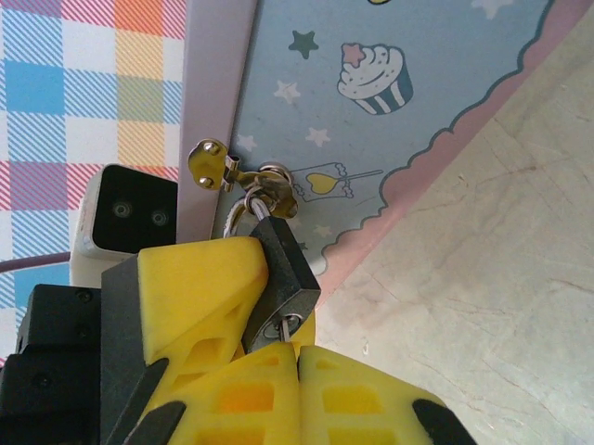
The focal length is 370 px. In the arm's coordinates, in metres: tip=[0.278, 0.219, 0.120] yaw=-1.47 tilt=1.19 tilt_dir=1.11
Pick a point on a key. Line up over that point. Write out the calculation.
Key: pixel (284, 325)
Going straight down, the gripper lands at: (556, 318)
Offset right in the picture ≈ -0.007 m
Offset up in the picture ≈ 0.008 m
Picture right, in the arm's axes = (cos(yaw), sin(yaw)) = (cos(-1.47), sin(-1.47)) = (0.101, -0.995)
Picture up, in the arm's axes = (-sin(yaw), cos(yaw)) = (0.995, 0.101)
Move = offset right × picture right + offset up × picture up = -0.007 × (0.101, -0.995) + 0.008 × (0.995, 0.101) = (0.007, 0.008) m
New position = tip + move = (0.278, 0.219) + (0.007, 0.008) = (0.285, 0.227) m
Length of the move = √(0.007² + 0.008²) = 0.011 m
Lined up before the move (within 0.02 m)? 0.011 < 0.02, so yes
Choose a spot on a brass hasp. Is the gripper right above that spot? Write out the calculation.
Brass hasp: pixel (213, 163)
Going straight down, the gripper lands at: (556, 318)
Offset right in the picture ≈ -0.027 m
Offset up in the picture ≈ 0.055 m
Picture right, in the arm's axes = (cos(yaw), sin(yaw)) = (cos(-1.47), sin(-1.47)) = (0.101, -0.995)
Picture up, in the arm's axes = (-sin(yaw), cos(yaw)) = (0.995, 0.101)
Move = offset right × picture right + offset up × picture up = -0.027 × (0.101, -0.995) + 0.055 × (0.995, 0.101) = (0.052, 0.032) m
New position = tip + move = (0.278, 0.219) + (0.052, 0.032) = (0.330, 0.251) m
Length of the move = √(0.052² + 0.032²) = 0.061 m
Lined up (within 0.02 m)? 0.061 ≥ 0.02, so no
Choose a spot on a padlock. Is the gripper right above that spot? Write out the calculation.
Padlock: pixel (283, 275)
Going straight down, the gripper lands at: (556, 318)
Offset right in the picture ≈ -0.003 m
Offset up in the picture ≈ 0.021 m
Picture right, in the arm's axes = (cos(yaw), sin(yaw)) = (cos(-1.47), sin(-1.47)) = (0.101, -0.995)
Picture up, in the arm's axes = (-sin(yaw), cos(yaw)) = (0.995, 0.101)
Move = offset right × picture right + offset up × picture up = -0.003 × (0.101, -0.995) + 0.021 × (0.995, 0.101) = (0.021, 0.005) m
New position = tip + move = (0.278, 0.219) + (0.021, 0.005) = (0.299, 0.224) m
Length of the move = √(0.021² + 0.005²) = 0.022 m
Lined up (within 0.02 m)? 0.022 ≥ 0.02, so no
